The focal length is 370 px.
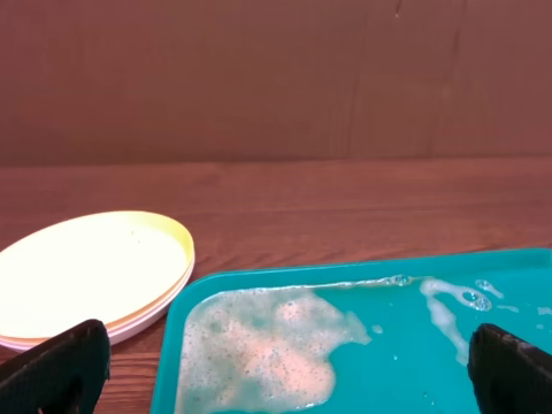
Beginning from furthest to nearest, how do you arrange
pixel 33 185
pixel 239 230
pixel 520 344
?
pixel 33 185 > pixel 239 230 > pixel 520 344

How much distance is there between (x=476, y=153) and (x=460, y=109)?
0.305 ft

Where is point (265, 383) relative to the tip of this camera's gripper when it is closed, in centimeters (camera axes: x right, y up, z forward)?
(-1.0, -9.3, 17.2)

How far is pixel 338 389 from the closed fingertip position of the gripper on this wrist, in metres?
0.198

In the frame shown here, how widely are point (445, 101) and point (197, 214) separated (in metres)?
0.428

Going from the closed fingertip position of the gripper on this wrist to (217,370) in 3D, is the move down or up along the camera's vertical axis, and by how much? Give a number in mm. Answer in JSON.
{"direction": "down", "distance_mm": 87}

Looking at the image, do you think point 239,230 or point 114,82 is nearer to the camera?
point 239,230

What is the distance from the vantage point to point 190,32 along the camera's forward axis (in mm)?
530

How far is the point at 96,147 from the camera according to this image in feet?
2.041

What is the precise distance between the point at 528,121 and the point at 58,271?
0.718m

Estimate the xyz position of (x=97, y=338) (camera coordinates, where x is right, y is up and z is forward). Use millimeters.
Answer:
(-43, -32, 91)

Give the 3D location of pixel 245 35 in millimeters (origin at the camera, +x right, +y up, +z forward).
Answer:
(-43, 244, 531)

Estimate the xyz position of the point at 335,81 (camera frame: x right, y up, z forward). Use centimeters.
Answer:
(9.1, 19.2, 56.7)

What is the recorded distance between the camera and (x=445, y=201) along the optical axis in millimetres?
506

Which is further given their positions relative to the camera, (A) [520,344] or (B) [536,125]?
(B) [536,125]

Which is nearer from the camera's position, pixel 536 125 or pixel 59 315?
pixel 59 315

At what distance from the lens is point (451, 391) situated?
261 mm

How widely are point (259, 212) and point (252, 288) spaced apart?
153 millimetres

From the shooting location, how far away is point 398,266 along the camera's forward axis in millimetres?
368

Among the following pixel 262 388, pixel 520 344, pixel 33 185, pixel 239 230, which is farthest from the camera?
pixel 33 185

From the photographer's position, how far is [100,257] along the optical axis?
1.284 ft

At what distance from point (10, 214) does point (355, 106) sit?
0.506 metres

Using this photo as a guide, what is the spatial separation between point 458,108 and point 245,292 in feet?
1.561

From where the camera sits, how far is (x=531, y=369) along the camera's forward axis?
2.77 inches

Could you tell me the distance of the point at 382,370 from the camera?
0.276 metres

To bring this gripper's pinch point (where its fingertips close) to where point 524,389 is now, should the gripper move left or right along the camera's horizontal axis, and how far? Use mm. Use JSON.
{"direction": "right", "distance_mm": 47}

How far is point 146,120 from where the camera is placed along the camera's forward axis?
0.598m
